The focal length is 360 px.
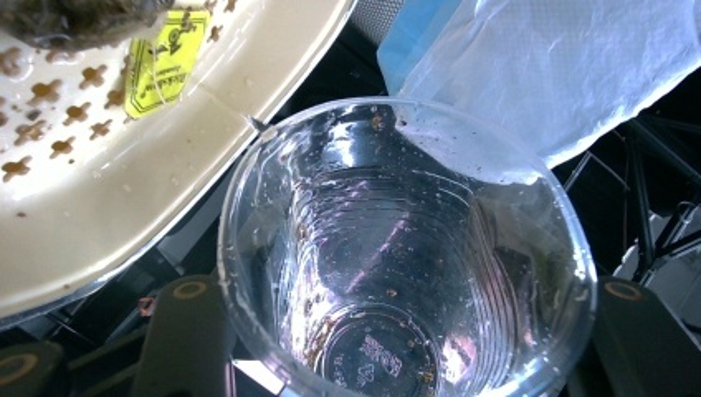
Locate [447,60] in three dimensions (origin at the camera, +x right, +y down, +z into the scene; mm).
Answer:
(64, -90, 235)

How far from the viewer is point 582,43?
7.94 inches

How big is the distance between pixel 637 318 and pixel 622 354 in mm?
11

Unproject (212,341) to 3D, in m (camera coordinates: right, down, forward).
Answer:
(-0.023, 0.024, 0.059)

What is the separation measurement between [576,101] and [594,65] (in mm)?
21

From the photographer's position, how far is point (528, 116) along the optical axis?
229 millimetres

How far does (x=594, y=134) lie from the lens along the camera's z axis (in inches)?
8.55

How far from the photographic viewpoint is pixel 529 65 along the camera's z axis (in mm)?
216

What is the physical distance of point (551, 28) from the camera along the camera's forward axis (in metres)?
0.20

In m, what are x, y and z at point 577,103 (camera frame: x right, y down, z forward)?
(0.138, -0.057, 0.216)

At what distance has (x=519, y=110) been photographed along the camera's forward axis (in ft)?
0.75

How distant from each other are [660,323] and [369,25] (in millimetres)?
283

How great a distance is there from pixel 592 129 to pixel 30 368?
26.3 centimetres

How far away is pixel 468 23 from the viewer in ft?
0.72

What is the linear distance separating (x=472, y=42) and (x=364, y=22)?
0.343 feet

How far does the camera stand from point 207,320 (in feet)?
0.21

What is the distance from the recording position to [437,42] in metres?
0.23
